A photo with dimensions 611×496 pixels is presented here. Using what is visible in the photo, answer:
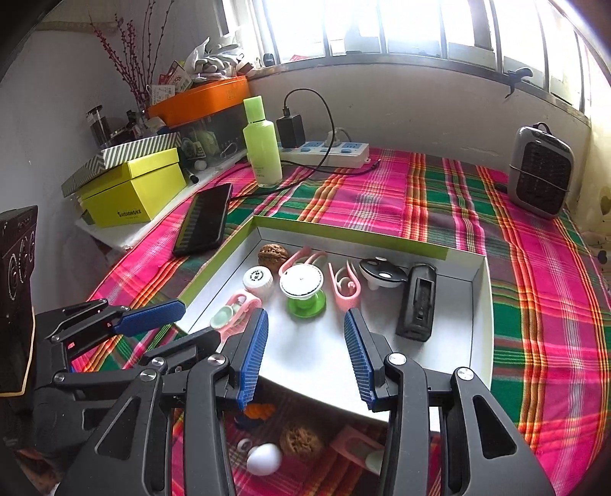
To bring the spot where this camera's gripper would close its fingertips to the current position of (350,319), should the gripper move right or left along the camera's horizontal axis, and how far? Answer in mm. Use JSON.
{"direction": "right", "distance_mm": 21}

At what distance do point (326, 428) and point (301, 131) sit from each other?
48.8 centimetres

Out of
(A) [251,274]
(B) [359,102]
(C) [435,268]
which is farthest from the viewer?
(B) [359,102]

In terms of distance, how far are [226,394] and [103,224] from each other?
0.626 meters

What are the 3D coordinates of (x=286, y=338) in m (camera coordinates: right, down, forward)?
(-0.013, 0.066, 0.182)

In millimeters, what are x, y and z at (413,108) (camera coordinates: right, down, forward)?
(250, -335, 414)

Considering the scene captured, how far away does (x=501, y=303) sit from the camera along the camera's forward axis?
159mm

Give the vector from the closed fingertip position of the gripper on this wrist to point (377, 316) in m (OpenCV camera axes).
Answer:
(0.059, 0.013, 0.052)

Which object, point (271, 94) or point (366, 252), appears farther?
point (271, 94)

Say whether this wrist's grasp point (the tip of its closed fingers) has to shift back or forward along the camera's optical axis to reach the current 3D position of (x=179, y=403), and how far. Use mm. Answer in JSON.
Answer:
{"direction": "back", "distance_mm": 67}

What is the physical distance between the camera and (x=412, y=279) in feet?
0.582

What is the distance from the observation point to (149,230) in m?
0.365

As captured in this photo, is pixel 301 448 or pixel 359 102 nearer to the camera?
pixel 301 448

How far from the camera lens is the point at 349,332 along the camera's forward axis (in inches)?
4.21

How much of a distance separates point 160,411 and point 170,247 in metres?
0.301

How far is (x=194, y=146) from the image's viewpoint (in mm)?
517

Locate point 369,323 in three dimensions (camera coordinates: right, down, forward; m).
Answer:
(0.052, 0.054, 0.178)

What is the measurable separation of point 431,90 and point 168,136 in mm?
592

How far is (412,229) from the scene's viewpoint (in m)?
0.251

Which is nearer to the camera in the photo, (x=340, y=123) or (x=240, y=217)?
(x=240, y=217)

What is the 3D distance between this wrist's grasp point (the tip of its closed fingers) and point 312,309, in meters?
0.063

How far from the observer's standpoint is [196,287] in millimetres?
198

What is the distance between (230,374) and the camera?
74mm

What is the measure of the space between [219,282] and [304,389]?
134mm

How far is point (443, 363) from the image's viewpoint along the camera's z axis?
0.140 meters

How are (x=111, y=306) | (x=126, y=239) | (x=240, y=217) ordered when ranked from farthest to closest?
(x=126, y=239) → (x=240, y=217) → (x=111, y=306)

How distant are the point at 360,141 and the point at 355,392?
554 mm
